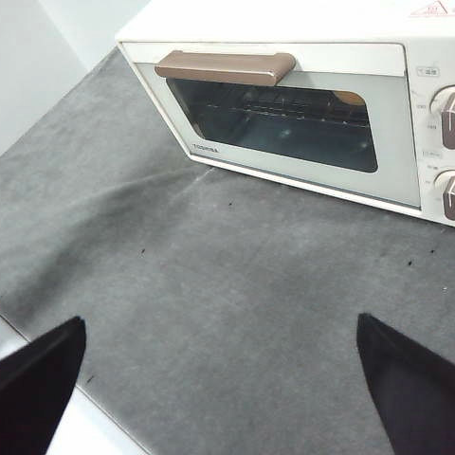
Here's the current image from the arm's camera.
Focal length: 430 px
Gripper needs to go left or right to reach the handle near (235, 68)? Right
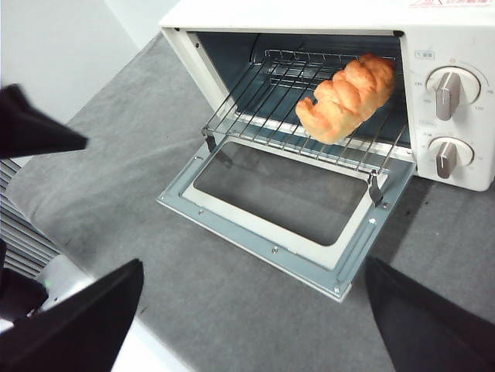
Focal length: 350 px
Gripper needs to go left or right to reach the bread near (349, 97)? Right
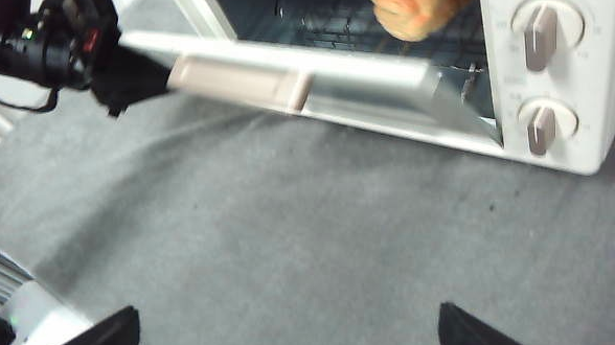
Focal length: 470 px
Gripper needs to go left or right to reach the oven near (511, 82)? Right
